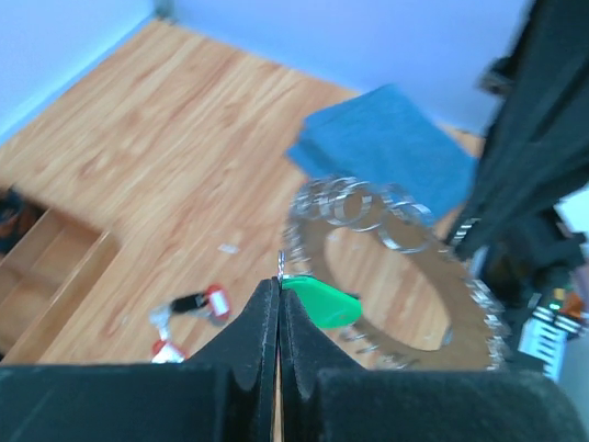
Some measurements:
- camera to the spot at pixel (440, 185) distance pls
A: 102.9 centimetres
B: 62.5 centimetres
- B
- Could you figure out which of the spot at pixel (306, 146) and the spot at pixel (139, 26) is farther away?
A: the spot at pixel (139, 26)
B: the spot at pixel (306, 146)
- A
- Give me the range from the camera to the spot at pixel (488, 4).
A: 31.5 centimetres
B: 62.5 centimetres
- B
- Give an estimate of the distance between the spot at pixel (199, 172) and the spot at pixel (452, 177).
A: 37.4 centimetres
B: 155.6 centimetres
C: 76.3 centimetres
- A
